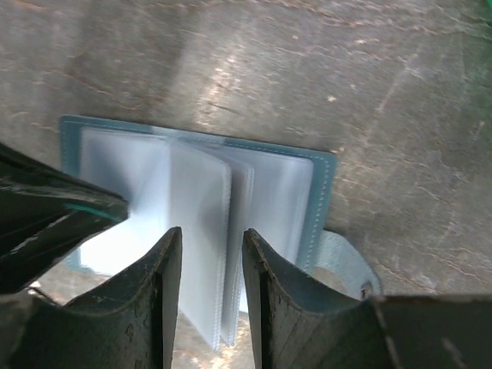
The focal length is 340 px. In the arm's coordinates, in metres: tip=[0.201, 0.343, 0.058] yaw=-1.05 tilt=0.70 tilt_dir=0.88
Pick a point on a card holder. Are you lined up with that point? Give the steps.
Card holder: pixel (200, 196)
Going straight down, the gripper lands at: (217, 228)
Error right in the picture ≈ -0.013 m
Error up in the picture ≈ 0.012 m
Picture right, in the arm's axes = (cos(yaw), sin(yaw)) = (cos(-1.05), sin(-1.05)) = (0.498, -0.867)
Picture up, in the arm's axes = (-sin(yaw), cos(yaw)) = (0.867, 0.498)
Move = error right · picture right + error up · picture up = -0.013 · (0.498, -0.867) + 0.012 · (0.867, 0.498) = (0.004, 0.017) m
Target = tip + move = (0.201, 0.343) + (0.004, 0.017) = (0.205, 0.360) m
Distance to move = √(0.004² + 0.017²) = 0.017 m
Lined up (within 0.02 m)? 0.017 < 0.02, so yes
